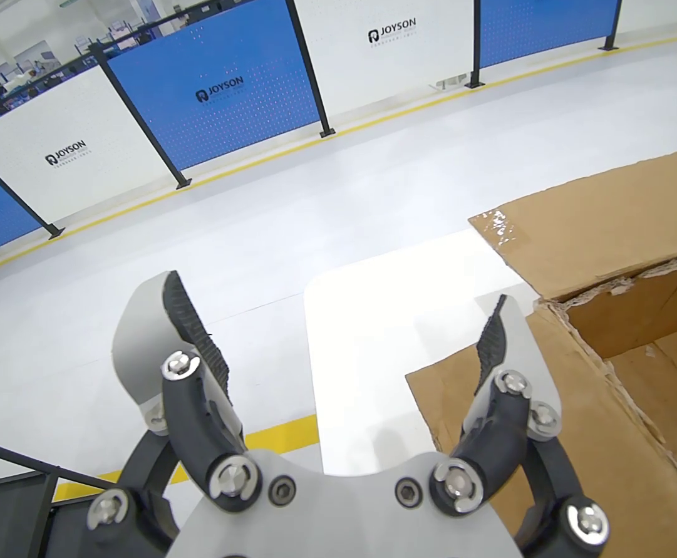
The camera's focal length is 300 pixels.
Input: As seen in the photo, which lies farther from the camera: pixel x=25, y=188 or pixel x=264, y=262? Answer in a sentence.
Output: Of pixel x=25, y=188 and pixel x=264, y=262, the more distant from the viewpoint is pixel x=25, y=188.
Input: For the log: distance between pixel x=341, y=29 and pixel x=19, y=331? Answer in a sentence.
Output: The segment joining pixel x=341, y=29 and pixel x=19, y=331 has a length of 3.10 meters.
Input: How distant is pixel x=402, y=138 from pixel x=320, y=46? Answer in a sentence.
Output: The vector from pixel x=320, y=46 to pixel x=402, y=138 has a length of 0.94 meters.
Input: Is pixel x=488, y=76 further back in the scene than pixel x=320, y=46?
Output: yes
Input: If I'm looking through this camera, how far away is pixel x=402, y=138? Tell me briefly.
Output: In camera coordinates, pixel x=402, y=138 has a depth of 2.31 meters.
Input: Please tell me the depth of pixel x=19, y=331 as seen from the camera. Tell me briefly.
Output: The picture puts pixel x=19, y=331 at a depth of 1.85 meters.
